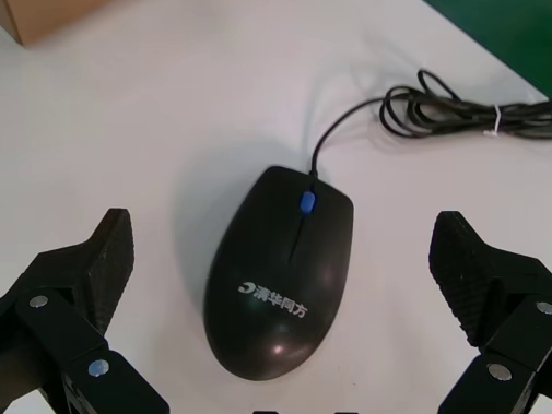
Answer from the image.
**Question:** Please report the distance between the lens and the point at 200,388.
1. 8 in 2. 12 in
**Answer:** 1.

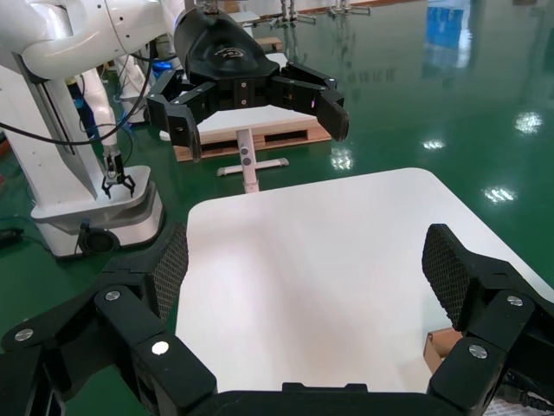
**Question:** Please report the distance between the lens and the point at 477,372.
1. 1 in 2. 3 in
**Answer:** 2.

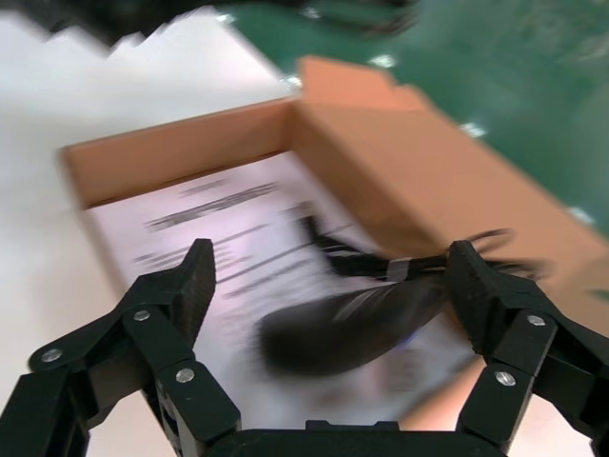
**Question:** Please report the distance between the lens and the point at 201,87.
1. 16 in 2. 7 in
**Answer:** 1.

